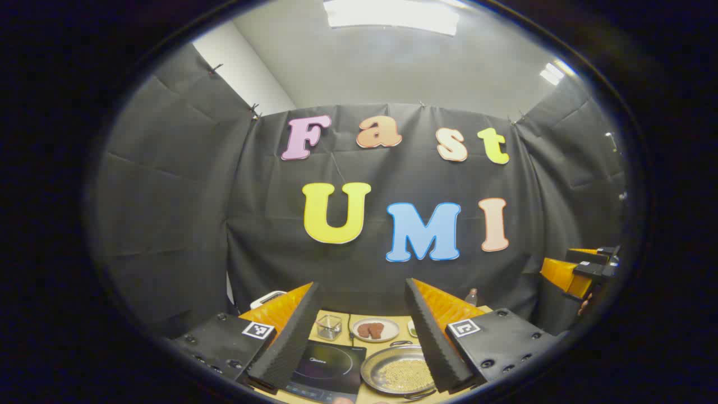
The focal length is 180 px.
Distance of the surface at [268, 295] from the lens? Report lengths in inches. 24.5 in
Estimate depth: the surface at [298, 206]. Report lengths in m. 0.951 m
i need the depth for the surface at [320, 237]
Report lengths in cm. 88.8 cm
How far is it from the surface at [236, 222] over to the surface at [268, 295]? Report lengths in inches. 22.7 in
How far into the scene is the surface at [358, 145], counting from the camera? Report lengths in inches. 42.5 in
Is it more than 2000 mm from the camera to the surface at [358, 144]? no
